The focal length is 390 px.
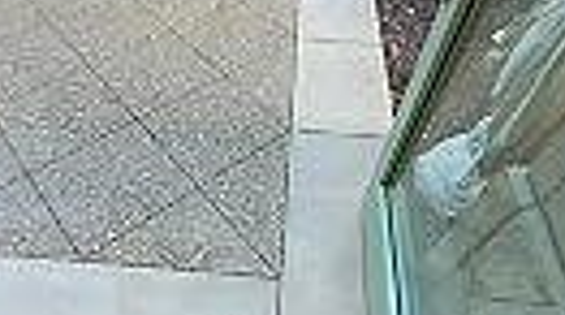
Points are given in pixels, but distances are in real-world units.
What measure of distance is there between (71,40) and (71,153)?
640 millimetres

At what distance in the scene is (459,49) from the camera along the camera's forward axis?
0.78 m

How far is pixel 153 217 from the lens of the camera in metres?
1.33

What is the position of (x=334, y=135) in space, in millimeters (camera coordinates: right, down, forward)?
(205, -85, 1538)

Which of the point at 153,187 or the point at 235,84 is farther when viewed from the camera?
the point at 235,84

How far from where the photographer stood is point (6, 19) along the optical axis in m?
1.86

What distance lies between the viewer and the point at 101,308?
1106 mm

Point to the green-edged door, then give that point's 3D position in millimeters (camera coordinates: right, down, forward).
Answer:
(381,256), at (244, 244, 940)

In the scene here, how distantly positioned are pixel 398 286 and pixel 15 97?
1589mm

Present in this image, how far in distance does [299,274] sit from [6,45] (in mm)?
1603

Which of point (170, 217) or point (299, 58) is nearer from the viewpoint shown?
point (170, 217)

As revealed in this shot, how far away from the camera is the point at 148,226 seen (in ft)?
4.29

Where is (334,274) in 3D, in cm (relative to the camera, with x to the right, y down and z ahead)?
(16.1, 36.3, 119.3)

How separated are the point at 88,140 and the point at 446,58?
4.176 ft

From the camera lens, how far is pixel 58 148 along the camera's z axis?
4.795 feet

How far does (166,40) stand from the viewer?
6.100 ft

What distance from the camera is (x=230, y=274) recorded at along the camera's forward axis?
1200mm

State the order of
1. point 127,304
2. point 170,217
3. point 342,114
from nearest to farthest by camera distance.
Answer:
point 127,304 → point 170,217 → point 342,114
